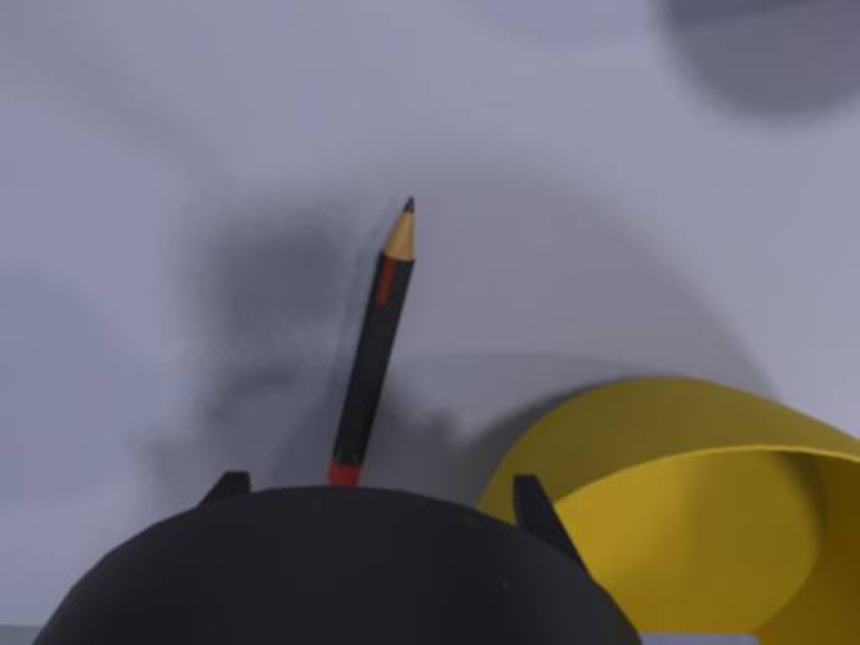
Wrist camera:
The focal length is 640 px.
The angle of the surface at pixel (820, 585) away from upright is 18°.
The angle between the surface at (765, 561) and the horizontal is 0°.
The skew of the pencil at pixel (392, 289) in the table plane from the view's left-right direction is 76°.
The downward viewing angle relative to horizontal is 70°.
